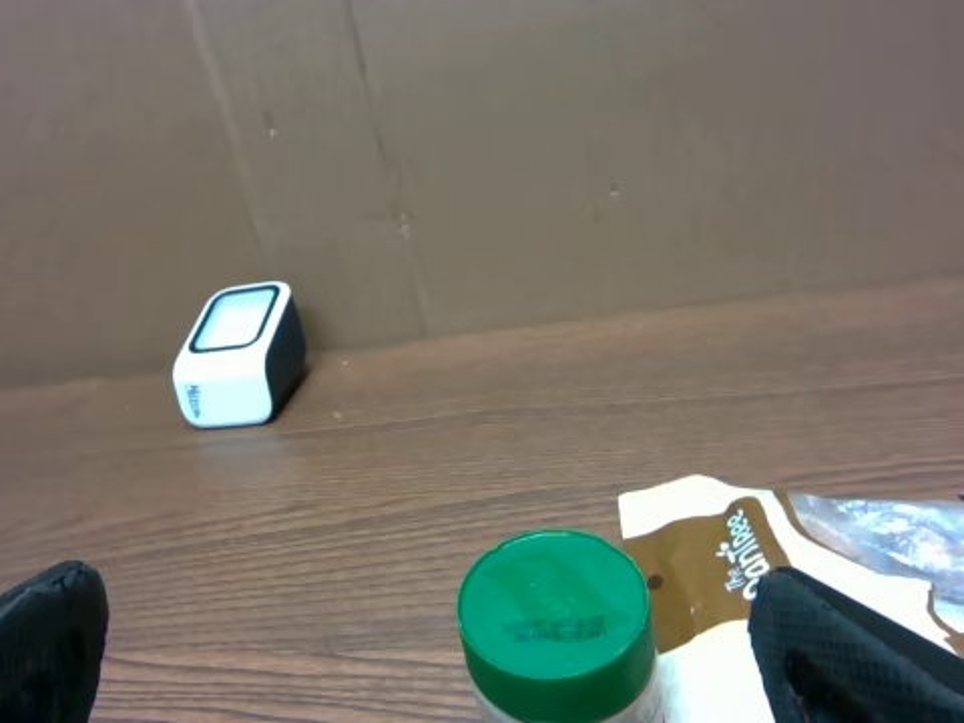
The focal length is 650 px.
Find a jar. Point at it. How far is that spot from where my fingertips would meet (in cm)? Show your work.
Where the fingertips would meet: pixel (442, 598), depth ~ 9.5 cm
Jar: pixel (555, 601), depth ~ 22.0 cm
Forward = object depth - fingertip depth = 22.0 - 9.5 = 12.5 cm
Right of the fingertips ~ 3.8 cm
Down from the fingertips ~ 4.7 cm
Total distance = sqrt(forward**2 + right**2 + down**2) = sqrt(12.5**2 + 3.8**2 + 4.7**2) = 13.9 cm
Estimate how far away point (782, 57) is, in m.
0.493
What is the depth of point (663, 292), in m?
0.596
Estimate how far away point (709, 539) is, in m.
0.289
